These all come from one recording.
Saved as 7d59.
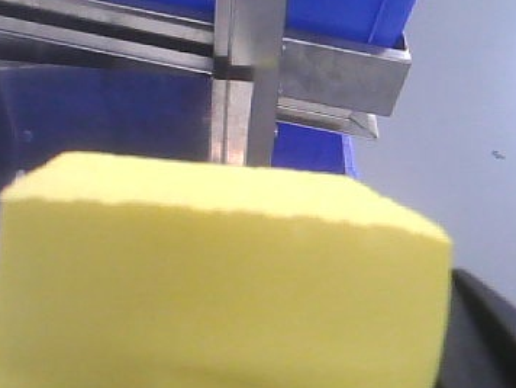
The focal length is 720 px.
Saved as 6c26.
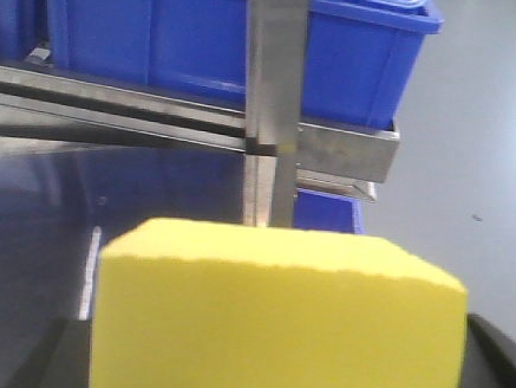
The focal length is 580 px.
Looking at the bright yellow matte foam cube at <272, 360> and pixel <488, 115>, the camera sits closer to the bright yellow matte foam cube at <272, 360>.
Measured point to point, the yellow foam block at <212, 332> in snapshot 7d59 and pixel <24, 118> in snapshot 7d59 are 20.9 in apart.
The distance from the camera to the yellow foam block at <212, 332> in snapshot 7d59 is 3.2 in.
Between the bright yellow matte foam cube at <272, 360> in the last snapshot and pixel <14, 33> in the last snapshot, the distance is 29.9 in.
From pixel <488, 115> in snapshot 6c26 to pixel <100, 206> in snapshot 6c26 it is 103.1 in.
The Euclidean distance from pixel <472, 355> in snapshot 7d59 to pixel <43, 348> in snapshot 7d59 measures 2.1 in.
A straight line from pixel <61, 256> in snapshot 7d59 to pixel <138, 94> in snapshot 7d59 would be 22.1 in long.
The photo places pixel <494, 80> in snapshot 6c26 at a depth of 125.6 in.
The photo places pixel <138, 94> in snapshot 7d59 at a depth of 24.6 in.
